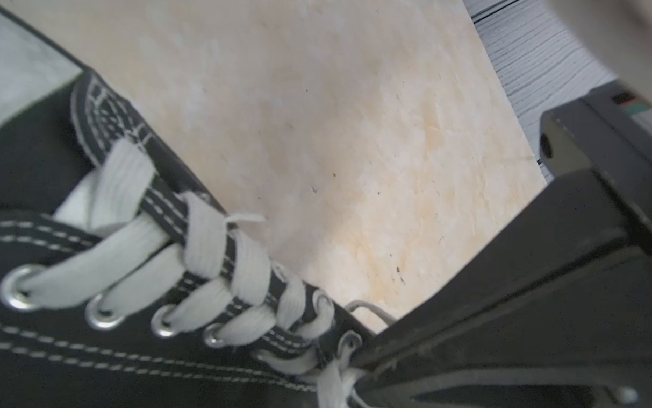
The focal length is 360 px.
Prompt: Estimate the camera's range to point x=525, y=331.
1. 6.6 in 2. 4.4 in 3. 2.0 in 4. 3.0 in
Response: 4

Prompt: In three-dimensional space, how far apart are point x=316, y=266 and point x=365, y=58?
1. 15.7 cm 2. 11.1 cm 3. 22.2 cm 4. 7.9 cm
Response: 1

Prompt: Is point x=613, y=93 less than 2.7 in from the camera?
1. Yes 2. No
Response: 2

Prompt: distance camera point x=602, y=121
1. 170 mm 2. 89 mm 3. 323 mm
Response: 2

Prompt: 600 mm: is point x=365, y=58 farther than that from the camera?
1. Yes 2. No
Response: 2

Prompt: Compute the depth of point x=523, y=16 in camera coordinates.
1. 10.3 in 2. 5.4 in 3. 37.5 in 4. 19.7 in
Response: 4

